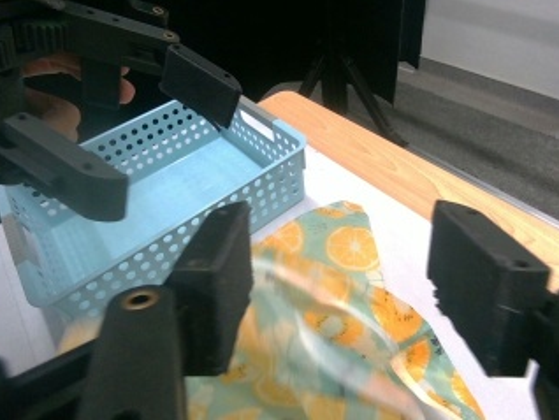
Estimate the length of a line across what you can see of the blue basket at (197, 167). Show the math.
Physical size ≈ 29.3 cm
Opposite edges: (18, 267), (287, 125)
Apparent size = √((287 - 18)² + (267 - 125)²) = 304 px
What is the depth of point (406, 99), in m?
1.727
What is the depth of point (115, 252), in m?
0.443
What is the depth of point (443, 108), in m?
1.648
